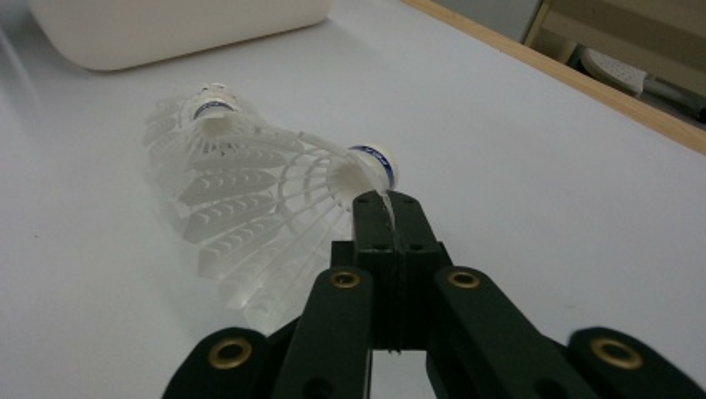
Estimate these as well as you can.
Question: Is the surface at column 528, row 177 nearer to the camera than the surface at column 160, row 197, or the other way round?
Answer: The surface at column 160, row 197

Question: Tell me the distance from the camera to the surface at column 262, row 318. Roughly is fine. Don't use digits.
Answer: Fourteen centimetres

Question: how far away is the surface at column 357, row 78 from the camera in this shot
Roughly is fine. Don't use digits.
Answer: Thirty-one centimetres

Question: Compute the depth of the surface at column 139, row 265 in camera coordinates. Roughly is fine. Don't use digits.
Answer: Seventeen centimetres

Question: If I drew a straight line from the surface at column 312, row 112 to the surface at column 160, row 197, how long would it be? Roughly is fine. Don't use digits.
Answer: Twelve centimetres

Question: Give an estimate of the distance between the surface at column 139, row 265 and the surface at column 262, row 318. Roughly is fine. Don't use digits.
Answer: Seven centimetres

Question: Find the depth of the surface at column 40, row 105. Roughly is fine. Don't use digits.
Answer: Twenty-four centimetres

